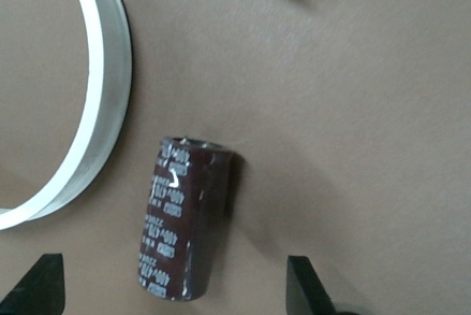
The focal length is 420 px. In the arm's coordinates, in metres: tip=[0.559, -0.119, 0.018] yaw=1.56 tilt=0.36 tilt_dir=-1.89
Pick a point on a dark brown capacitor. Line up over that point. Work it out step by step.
Dark brown capacitor: at (185, 217)
Going straight down, the gripper lands at: (174, 281)
Error right in the picture: about 0.007 m
Error up in the picture: about 0.026 m
Picture right, in the arm's axes = (cos(yaw), sin(yaw)) = (cos(1.56), sin(1.56)) = (0.011, 1.000)
Picture up, in the arm's axes = (-sin(yaw), cos(yaw)) = (-1.000, 0.011)
Move = error right * picture right + error up * picture up = 0.007 * (0.011, 1.000) + 0.026 * (-1.000, 0.011) = (-0.026, 0.007) m
Target = tip + move = (0.559, -0.119) + (-0.026, 0.007) = (0.533, -0.112) m
Distance to move = sqrt((-0.026)^2 + 0.007^2) = 0.027 m
Lined up already (within 0.02 m)? 0.027 >= 0.02, so no
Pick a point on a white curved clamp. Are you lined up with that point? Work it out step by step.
White curved clamp: at (91, 109)
Going straight down, the gripper lands at: (174, 281)
Error right in the picture: about -0.037 m
Error up in the picture: about 0.070 m
Picture right, in the arm's axes = (cos(yaw), sin(yaw)) = (cos(1.56), sin(1.56)) = (0.011, 1.000)
Picture up, in the arm's axes = (-sin(yaw), cos(yaw)) = (-1.000, 0.011)
Move = error right * picture right + error up * picture up = -0.037 * (0.011, 1.000) + 0.070 * (-1.000, 0.011) = (-0.070, -0.036) m
Target = tip + move = (0.559, -0.119) + (-0.070, -0.036) = (0.489, -0.155) m
Distance to move = sqrt((-0.070)^2 + (-0.036)^2) = 0.079 m
Lined up (within 0.02 m)? 0.079 >= 0.02, so no
